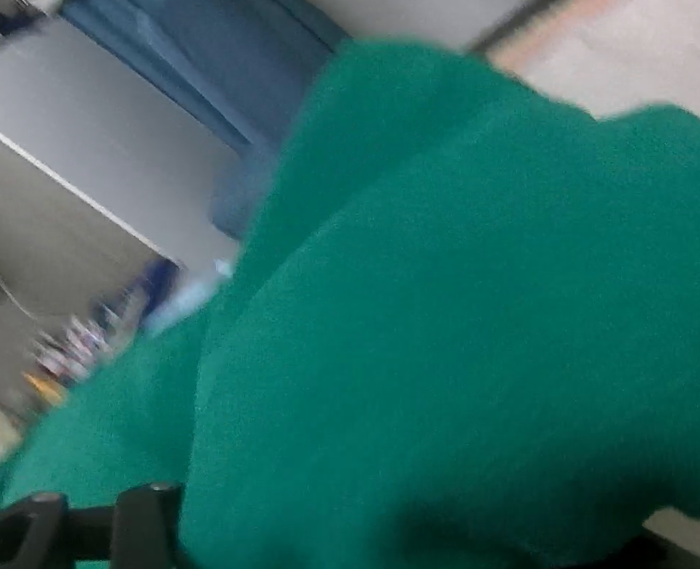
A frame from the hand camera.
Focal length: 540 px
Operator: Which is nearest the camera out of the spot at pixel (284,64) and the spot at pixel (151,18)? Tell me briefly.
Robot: The closer one is the spot at pixel (151,18).
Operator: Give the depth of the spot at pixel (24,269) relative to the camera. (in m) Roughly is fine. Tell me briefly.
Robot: It's 1.4 meters away.
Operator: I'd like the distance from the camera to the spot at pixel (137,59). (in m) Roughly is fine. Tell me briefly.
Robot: It's roughly 1.8 meters from the lens.
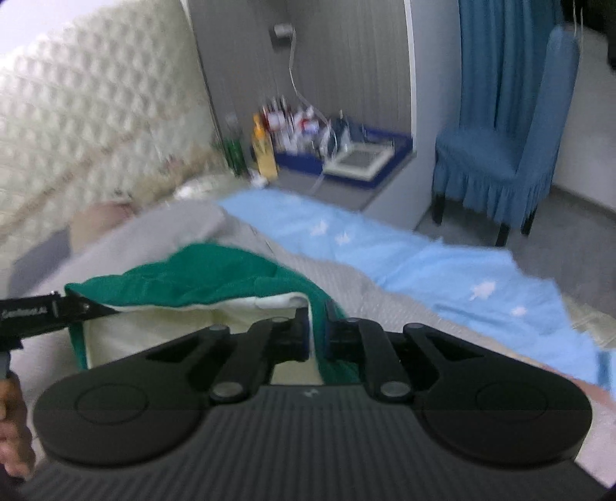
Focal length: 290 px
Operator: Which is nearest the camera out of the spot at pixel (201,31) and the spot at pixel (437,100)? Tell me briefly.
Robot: The closer one is the spot at pixel (201,31).
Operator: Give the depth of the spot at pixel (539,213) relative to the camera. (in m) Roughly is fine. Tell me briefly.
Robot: It's 1.2 meters away.
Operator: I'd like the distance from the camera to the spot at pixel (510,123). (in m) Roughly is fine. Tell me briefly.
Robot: It's roughly 1.2 meters from the lens.
